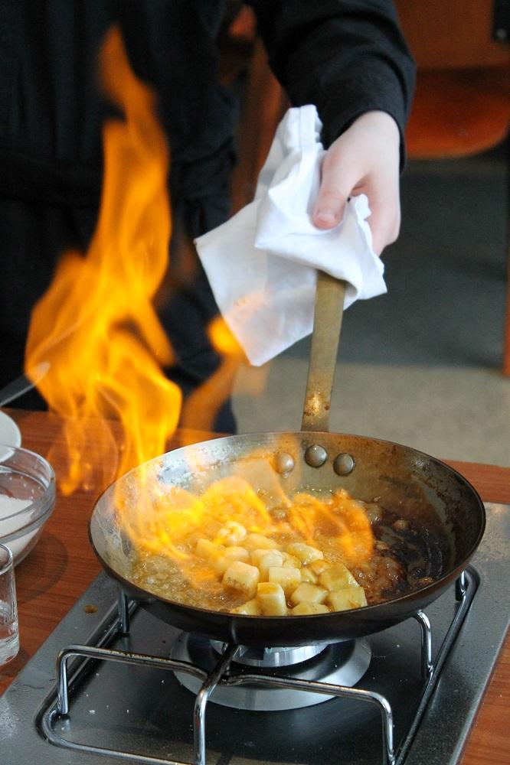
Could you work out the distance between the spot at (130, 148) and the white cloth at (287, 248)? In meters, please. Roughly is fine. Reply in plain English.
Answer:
roughly 0.3 metres
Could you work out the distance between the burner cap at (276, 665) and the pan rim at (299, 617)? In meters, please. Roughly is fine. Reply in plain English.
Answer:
roughly 0.1 metres
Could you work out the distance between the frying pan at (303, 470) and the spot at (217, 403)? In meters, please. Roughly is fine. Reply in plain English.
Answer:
roughly 0.5 metres
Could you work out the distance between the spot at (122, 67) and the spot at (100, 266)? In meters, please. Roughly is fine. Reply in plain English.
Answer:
roughly 0.2 metres
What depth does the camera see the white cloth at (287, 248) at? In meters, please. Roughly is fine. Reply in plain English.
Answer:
Somewhere near 1.2 metres.
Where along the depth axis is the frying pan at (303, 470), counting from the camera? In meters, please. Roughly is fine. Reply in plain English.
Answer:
The frying pan at (303, 470) sits about 1.1 metres away.
